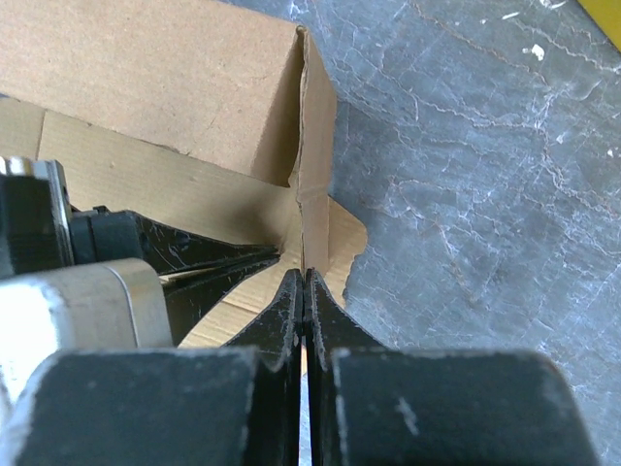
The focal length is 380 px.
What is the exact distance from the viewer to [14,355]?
5.2 cm

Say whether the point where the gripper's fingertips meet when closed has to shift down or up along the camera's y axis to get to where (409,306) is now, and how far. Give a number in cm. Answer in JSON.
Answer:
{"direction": "down", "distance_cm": 2.4}

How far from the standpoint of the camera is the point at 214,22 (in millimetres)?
120

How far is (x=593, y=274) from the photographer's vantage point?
204 mm

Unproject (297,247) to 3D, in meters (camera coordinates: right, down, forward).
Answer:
(-0.007, 0.008, 0.224)

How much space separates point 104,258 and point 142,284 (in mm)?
53

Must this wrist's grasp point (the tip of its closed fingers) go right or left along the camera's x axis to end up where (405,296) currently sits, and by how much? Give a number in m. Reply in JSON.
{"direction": "right", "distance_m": 0.058}

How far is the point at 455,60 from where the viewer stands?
199mm

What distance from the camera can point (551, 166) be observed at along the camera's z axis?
0.653 feet

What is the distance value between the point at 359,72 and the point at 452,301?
13.9 cm

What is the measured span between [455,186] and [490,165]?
2.1 cm

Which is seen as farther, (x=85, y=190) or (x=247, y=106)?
(x=85, y=190)

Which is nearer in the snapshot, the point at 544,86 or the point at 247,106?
the point at 247,106

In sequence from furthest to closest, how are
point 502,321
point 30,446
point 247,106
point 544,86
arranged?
1. point 502,321
2. point 544,86
3. point 247,106
4. point 30,446

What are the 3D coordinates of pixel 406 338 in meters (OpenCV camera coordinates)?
(0.058, 0.062, 0.225)

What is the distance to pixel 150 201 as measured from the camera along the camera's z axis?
8.92 inches

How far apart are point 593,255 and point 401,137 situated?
0.122 m

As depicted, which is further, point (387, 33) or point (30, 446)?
point (387, 33)

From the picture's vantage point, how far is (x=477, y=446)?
2.9 centimetres

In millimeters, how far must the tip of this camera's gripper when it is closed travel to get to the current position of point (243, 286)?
90

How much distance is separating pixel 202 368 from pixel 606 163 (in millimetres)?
235

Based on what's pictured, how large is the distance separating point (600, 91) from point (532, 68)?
0.035 meters

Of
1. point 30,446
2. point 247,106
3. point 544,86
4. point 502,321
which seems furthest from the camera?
point 502,321

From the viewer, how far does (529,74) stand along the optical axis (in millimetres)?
194

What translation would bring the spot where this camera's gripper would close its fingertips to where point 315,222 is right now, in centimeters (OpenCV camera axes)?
(0.5, -2.3, 2.6)

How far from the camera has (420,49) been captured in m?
0.200

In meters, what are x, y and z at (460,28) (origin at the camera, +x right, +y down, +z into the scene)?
(0.079, -0.107, 0.196)
